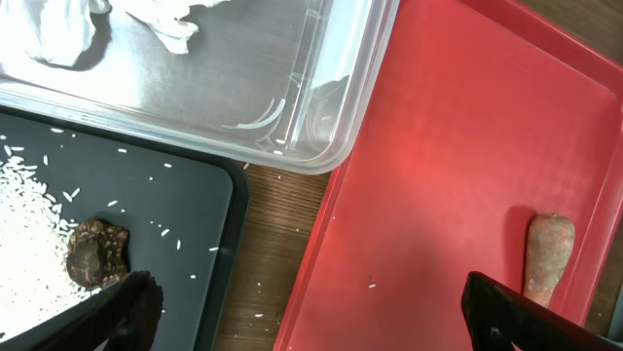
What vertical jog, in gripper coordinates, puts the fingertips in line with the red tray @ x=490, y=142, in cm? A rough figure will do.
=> 2 down
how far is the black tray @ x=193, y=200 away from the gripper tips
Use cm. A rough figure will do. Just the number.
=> 15
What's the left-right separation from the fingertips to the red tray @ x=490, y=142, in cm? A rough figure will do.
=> 16 to the right
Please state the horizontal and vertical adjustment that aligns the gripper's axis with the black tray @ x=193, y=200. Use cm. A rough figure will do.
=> 8 to the left, 4 down
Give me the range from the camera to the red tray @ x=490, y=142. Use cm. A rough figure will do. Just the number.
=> 28
